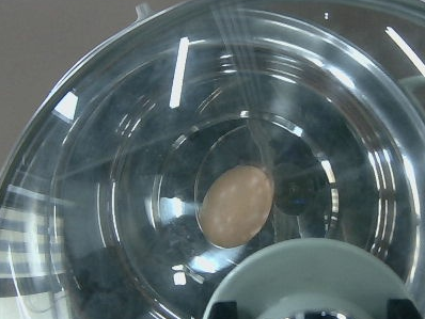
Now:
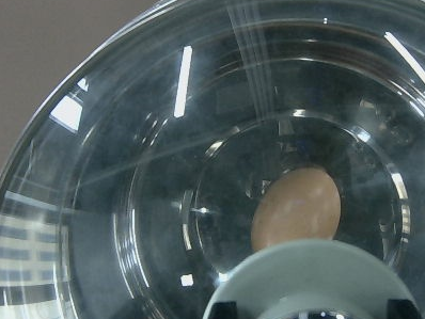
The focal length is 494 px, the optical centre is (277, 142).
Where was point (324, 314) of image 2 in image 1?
moved
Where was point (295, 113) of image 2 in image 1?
[241, 114]
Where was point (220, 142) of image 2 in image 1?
[182, 137]
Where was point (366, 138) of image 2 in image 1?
[300, 135]
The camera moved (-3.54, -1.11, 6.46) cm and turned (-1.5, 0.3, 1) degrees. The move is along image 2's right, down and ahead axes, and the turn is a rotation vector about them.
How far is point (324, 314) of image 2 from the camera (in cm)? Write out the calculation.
Match in image 1: it moved, so can't triangulate
Depth by eye ≈ 13.6 cm
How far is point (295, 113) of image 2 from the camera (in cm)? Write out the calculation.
Match in image 1: (241, 114)
Lens distortion: small
With the camera's turn undone = (241, 114) rotated by (1.5, -0.3, -1) degrees = (238, 102)
Shift in x = 238 − 295 = -57 px
Pixels from centre = 238 − 277 = -39 px
Depth = (focal length × move right − pixels from centre × move ahead) ÷ shift = (494 × (-3.54) − (-39) × 6.46) ÷ (-57) = (-1748.76 − (-251.94)) ÷ (-57) = -1496.82 ÷ (-57) = 26.3 cm
